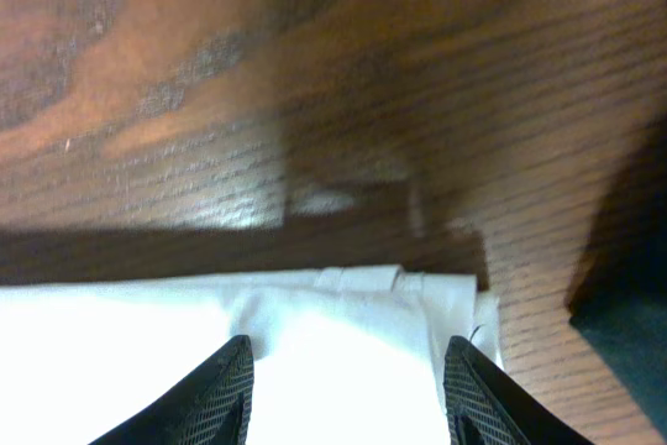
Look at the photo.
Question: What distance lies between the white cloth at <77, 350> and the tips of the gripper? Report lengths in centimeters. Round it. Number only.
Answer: 9

